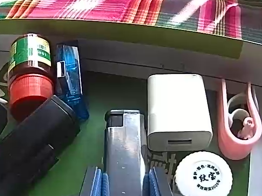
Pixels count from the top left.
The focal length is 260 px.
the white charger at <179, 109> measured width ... 3.2 centimetres
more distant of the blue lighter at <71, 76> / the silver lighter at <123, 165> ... The blue lighter
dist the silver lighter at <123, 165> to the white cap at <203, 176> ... 3.8 centimetres
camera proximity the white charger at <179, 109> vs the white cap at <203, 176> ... The white cap
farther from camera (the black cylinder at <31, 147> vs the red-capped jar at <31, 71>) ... The red-capped jar
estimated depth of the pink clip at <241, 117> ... 13.4 centimetres
